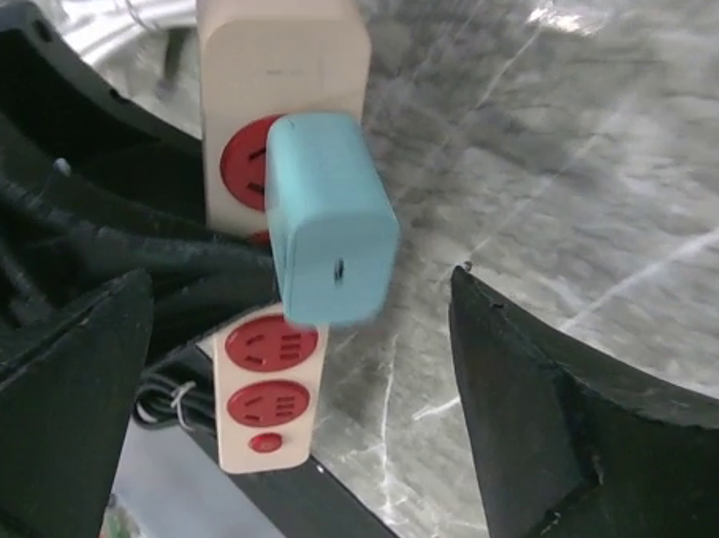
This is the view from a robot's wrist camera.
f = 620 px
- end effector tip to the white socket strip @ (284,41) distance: 6.2 cm
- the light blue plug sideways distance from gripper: 0.9 cm to the right
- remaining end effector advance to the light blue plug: 0.9 cm
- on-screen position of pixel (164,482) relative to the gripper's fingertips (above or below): below
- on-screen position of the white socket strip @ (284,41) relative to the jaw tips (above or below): above
